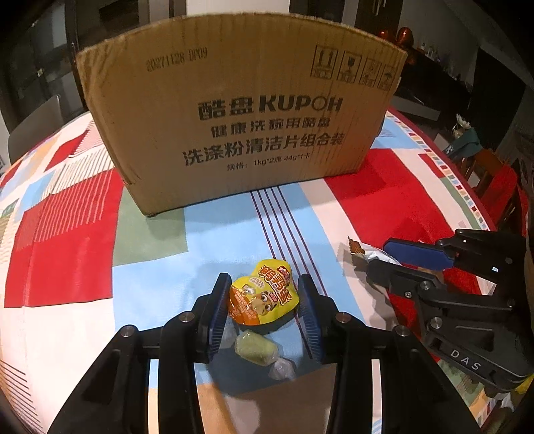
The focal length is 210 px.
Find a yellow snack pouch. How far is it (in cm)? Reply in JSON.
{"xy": [262, 297], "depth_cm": 10.6}
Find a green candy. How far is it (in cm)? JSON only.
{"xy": [255, 349], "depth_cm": 10.8}
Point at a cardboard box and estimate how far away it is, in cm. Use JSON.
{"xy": [234, 110], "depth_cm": 11.2}
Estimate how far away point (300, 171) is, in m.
0.184
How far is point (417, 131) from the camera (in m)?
0.324
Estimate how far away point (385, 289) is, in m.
0.142
